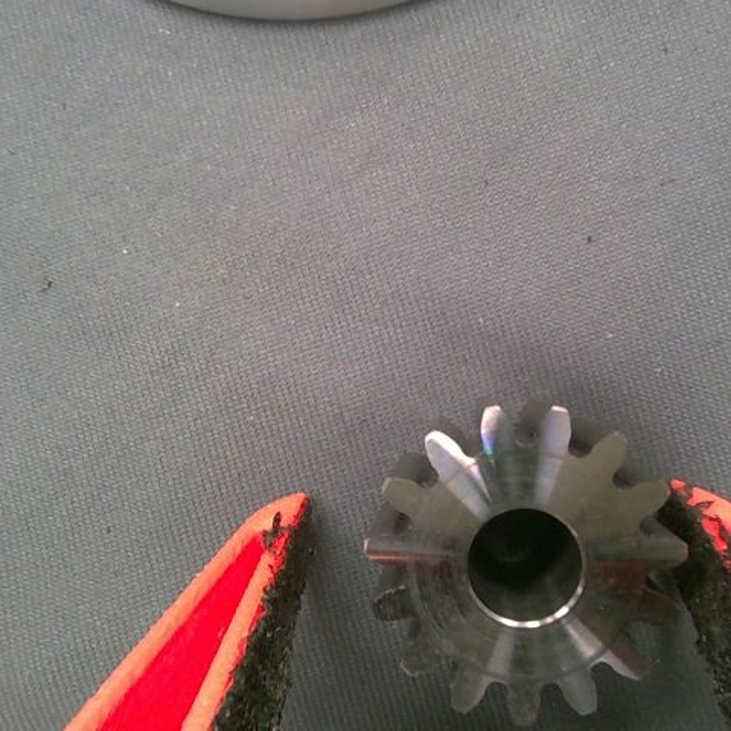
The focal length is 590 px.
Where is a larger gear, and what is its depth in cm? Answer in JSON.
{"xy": [517, 549], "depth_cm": 8.7}
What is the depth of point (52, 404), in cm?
10.1
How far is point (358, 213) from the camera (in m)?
0.100
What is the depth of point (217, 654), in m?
0.067
